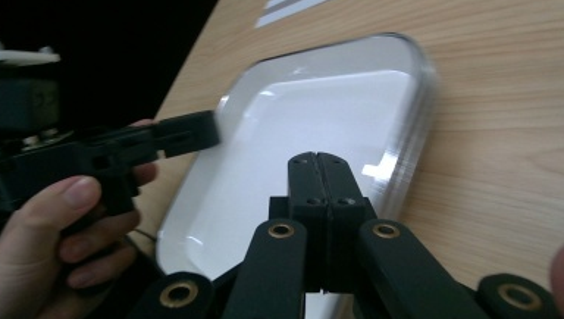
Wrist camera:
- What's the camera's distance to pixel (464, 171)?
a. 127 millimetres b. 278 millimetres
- a
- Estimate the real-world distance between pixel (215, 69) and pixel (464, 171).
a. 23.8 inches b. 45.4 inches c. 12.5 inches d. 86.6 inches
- c
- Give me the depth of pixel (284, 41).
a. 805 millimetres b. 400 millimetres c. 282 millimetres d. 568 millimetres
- c
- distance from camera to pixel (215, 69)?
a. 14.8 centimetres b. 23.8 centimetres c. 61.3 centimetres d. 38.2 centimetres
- d
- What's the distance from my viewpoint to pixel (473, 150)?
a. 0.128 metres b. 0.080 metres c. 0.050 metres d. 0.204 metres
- a
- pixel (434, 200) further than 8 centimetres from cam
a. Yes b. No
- a
